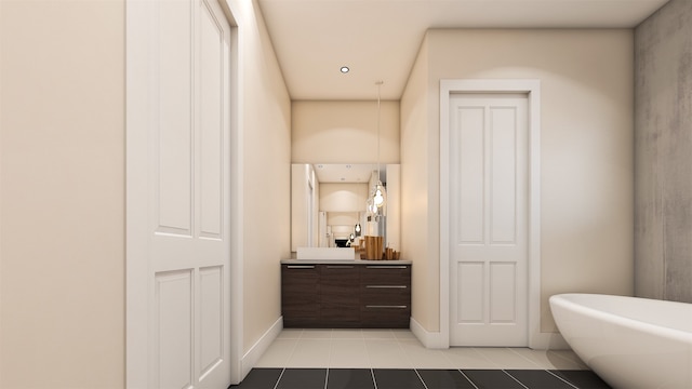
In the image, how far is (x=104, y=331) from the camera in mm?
1326

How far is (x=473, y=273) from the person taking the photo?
4.02 m

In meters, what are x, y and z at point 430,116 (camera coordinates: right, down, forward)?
(0.76, -0.71, 4.05)

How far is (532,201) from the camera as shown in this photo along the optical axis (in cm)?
399

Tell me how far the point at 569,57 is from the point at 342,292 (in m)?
3.25

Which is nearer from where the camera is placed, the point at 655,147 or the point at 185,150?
the point at 185,150

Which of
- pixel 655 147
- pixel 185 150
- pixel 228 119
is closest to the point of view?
pixel 185 150

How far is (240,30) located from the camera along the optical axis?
3029 mm

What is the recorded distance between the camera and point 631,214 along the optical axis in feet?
13.2

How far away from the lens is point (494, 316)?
3996 mm

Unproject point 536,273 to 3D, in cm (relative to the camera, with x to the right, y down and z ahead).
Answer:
(167, 70, 394)

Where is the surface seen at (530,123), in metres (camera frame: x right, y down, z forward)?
(1.66, -0.64, 4.04)

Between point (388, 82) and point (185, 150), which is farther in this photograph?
point (388, 82)

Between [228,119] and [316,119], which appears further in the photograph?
[316,119]

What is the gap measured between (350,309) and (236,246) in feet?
7.92

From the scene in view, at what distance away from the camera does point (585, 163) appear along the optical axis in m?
4.04

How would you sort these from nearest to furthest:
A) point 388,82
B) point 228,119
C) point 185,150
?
point 185,150 < point 228,119 < point 388,82

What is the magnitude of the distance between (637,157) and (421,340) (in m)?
2.55

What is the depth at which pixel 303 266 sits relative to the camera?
5.02 m

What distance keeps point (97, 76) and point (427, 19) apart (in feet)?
10.4

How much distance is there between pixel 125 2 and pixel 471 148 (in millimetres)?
3245

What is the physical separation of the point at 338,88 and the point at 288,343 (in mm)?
2994

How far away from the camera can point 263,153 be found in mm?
3848
